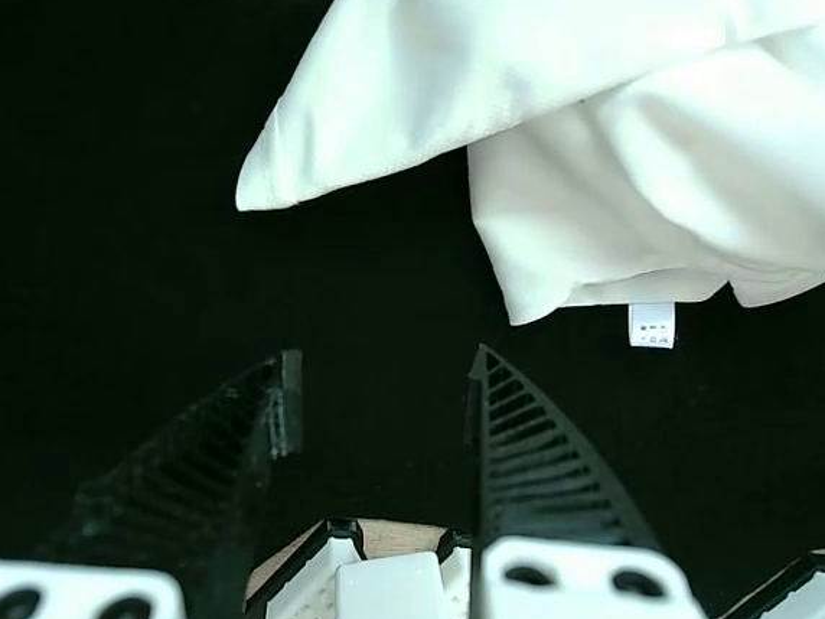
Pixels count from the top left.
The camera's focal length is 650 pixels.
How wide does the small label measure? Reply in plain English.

The span of the small label from edge to edge is 1.7 cm.

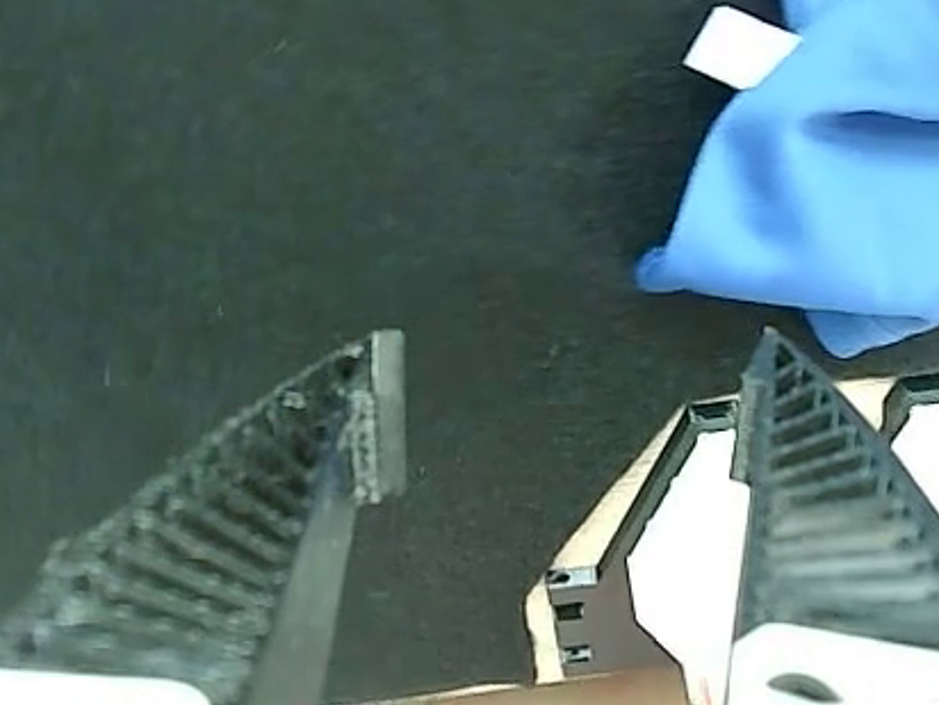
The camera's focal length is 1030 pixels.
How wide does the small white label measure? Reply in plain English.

The span of the small white label from edge to edge is 1.9 cm.

